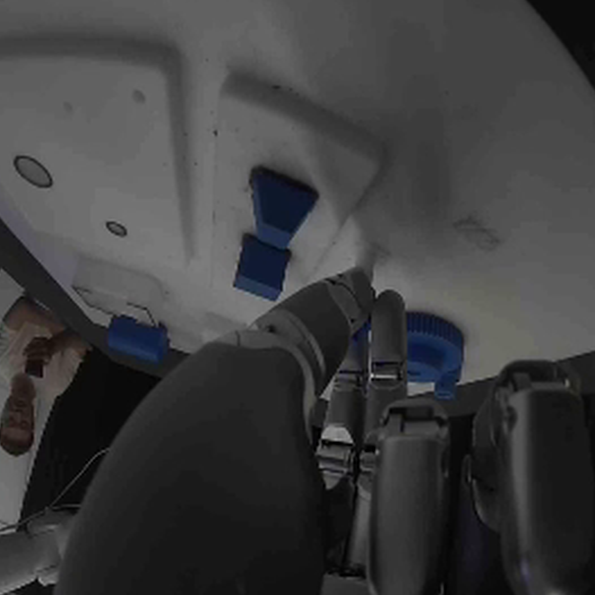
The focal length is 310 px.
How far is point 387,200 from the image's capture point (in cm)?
11.0

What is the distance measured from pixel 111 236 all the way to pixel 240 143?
0.105 m

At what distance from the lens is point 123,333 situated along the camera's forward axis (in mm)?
280

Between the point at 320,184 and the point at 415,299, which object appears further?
the point at 415,299

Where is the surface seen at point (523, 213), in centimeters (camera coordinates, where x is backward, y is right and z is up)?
(-8.9, 7.6, 2.7)

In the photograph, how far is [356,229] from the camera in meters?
0.128

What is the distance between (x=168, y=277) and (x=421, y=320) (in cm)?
16.6

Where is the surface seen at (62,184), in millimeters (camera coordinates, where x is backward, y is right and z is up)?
(-122, -110, 50)

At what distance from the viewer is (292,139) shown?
0.303ft

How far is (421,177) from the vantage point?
0.318ft

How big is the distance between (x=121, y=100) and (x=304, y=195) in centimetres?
6.6

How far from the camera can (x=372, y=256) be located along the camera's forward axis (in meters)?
0.136

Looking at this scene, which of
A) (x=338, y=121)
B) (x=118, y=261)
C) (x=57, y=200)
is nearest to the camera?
(x=338, y=121)

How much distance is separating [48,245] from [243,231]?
178 millimetres

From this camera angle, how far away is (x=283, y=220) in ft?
0.333

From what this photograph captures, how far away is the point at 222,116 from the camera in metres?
0.089

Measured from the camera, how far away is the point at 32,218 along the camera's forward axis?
0.149 meters

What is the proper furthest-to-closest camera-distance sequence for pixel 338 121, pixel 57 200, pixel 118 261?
pixel 118 261 > pixel 57 200 > pixel 338 121

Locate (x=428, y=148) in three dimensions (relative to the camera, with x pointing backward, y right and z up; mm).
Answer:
(-87, 39, 38)

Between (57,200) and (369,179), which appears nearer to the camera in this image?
(369,179)

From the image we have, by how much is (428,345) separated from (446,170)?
0.088 m

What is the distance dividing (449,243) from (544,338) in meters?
0.078
